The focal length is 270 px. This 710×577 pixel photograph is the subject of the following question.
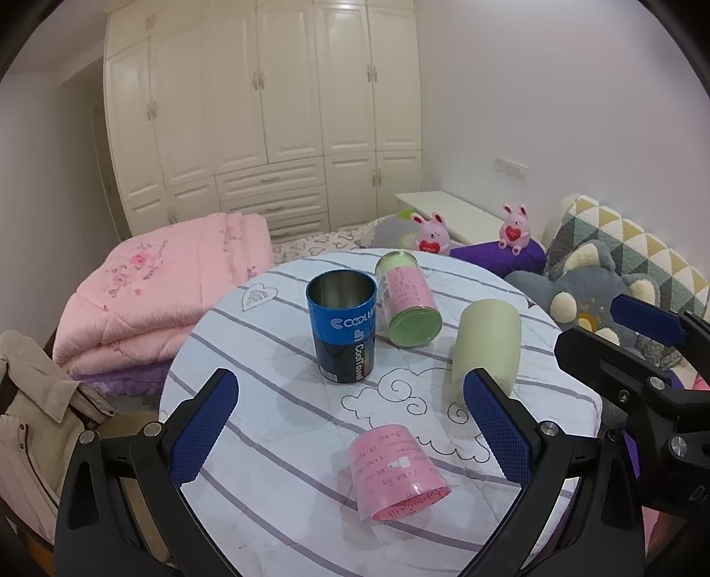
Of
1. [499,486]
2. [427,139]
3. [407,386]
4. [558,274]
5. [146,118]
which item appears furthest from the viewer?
[427,139]

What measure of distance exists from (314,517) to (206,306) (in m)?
0.70

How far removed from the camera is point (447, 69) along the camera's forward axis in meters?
1.23

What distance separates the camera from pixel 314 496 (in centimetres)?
18.1

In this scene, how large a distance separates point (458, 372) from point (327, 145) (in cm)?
187.2

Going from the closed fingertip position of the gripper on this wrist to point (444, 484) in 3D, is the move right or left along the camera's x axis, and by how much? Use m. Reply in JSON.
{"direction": "right", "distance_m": 0.064}

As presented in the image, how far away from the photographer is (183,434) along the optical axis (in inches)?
2.51

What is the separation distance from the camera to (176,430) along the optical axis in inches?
2.51

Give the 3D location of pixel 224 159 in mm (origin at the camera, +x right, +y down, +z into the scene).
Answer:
(-845, -903, 1576)

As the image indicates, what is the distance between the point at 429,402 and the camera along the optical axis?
25.6 centimetres

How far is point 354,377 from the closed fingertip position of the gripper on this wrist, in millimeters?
159

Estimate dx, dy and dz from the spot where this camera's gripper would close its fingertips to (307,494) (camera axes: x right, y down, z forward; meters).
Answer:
(-0.034, 0.135, 0.052)

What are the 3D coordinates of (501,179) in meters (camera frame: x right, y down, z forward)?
(0.815, -0.602, 1.209)

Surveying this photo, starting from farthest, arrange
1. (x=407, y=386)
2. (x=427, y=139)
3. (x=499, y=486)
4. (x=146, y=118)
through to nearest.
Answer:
(x=427, y=139) > (x=146, y=118) > (x=407, y=386) > (x=499, y=486)

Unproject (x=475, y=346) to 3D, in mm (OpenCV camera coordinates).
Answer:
(121, 53, 240)

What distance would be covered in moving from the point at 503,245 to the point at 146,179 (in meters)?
2.16

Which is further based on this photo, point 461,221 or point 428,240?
point 461,221

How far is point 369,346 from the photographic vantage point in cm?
26.7

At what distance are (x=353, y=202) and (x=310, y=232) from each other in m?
0.41

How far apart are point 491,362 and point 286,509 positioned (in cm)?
22.1

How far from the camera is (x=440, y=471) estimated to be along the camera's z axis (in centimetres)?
19.2

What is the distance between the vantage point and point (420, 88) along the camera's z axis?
158.9 centimetres

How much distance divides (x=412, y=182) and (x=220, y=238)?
1.58m

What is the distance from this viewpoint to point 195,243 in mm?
1057

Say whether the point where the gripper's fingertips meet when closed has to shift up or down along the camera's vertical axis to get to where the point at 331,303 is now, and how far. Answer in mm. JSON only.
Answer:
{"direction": "up", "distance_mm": 23}

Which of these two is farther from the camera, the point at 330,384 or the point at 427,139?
the point at 427,139

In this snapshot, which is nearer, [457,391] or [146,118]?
[457,391]
